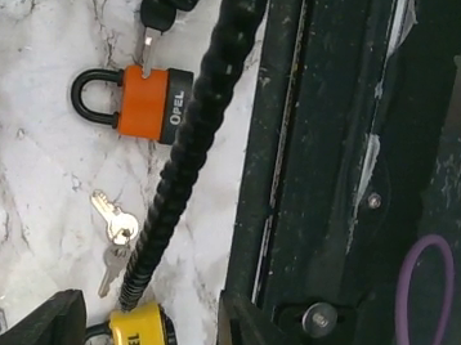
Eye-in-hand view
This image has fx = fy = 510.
**how far sideways is the key @ (x=122, y=225) from the tool tip**
1.1 inches to the left

**What's the approach-axis offset to the key @ (x=122, y=225) from the fingertips?**
around 5.8 inches

**Tell me whether the jaws would still fall short of the orange padlock once pushed 4 inches along their axis. Return a boolean.**
true

